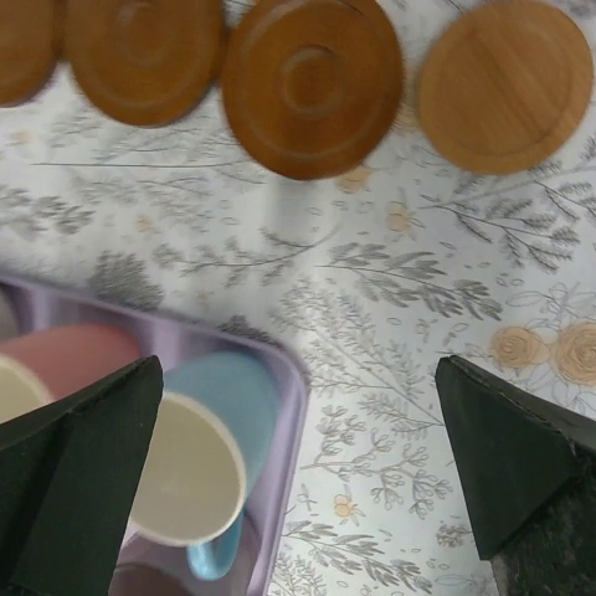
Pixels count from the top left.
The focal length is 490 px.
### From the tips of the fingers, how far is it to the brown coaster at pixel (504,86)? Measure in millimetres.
206

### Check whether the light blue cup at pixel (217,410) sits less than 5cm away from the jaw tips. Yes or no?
No.

